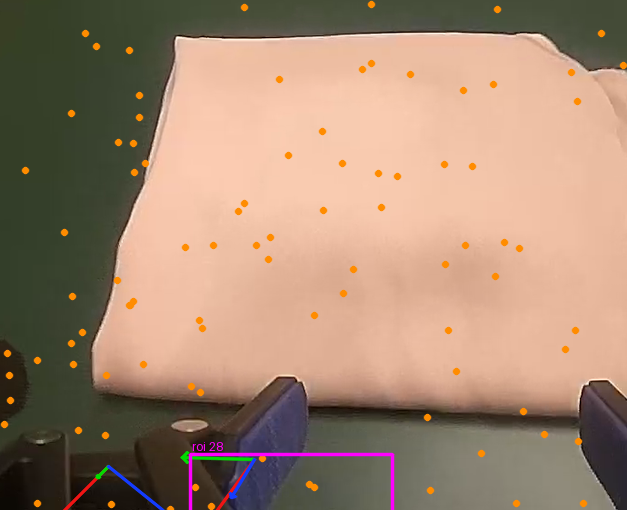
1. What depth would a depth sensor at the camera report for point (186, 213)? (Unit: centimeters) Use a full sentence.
Seen from the camera, point (186, 213) lies at a depth of 29.7 centimeters.
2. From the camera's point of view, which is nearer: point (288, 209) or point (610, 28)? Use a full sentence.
Comparing how far point (288, 209) and point (610, 28) are from the camera, the nearer is point (288, 209).
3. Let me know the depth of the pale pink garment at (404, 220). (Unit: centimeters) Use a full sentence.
The z-distance from the camera to the pale pink garment at (404, 220) is 27.0 centimeters.
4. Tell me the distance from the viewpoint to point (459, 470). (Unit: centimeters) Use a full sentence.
In this image, the depth of point (459, 470) is roughly 24.9 centimeters.
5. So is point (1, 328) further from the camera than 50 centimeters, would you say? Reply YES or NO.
NO.
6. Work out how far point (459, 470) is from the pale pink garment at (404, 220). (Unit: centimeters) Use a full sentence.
The vector from point (459, 470) to the pale pink garment at (404, 220) has a length of 10.1 centimeters.
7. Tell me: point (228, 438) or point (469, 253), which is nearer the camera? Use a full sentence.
From the camera's viewpoint, the closer of point (228, 438) and point (469, 253) is point (228, 438).
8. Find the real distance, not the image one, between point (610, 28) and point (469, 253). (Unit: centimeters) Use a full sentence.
distance from point (610, 28) to point (469, 253) is roughly 21.1 centimeters
